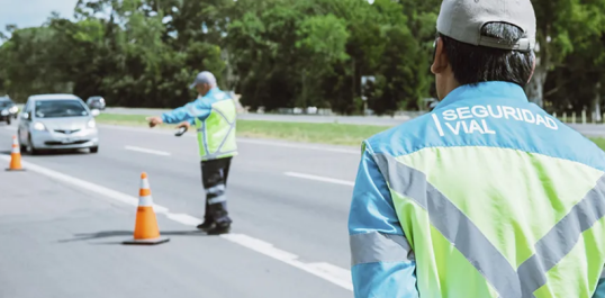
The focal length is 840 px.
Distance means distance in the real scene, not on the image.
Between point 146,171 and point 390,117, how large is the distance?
42.0 metres

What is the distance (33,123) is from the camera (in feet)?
77.2

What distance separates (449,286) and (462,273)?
0.13 ft

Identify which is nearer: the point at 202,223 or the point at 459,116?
the point at 459,116

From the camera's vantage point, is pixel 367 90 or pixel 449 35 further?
pixel 367 90

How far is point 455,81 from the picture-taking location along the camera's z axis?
195cm

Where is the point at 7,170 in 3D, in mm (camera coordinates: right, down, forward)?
(-6453, 468, 18629)

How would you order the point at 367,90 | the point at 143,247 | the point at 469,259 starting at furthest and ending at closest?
the point at 367,90 → the point at 143,247 → the point at 469,259

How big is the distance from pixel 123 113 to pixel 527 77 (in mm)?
73382

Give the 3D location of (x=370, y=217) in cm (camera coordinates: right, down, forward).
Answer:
(14, 14, 177)

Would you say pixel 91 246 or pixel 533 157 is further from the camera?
pixel 91 246

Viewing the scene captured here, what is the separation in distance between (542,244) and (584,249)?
0.10m

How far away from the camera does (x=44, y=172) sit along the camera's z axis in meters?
17.9

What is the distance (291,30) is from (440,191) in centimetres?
7857

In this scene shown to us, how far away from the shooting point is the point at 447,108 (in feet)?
6.25

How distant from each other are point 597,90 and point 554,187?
2064 inches

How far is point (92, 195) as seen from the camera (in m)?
13.7

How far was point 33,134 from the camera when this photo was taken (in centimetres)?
2307

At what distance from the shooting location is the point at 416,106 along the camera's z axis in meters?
67.5

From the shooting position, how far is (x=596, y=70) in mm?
51218

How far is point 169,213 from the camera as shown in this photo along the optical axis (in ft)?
37.6

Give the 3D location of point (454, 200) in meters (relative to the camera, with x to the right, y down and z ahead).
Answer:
(0.32, 0.11, 1.77)

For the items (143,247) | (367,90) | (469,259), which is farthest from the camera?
(367,90)
